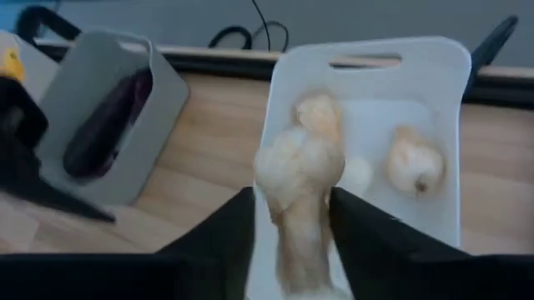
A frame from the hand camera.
Q1. Current distance from fingertips to the whitish garlic bulb at (318, 112), in cm?
A1. 15.3 cm

Q2. Current distance from fingertips to the white basket at (103, 59), in cm?
A2. 35.0 cm

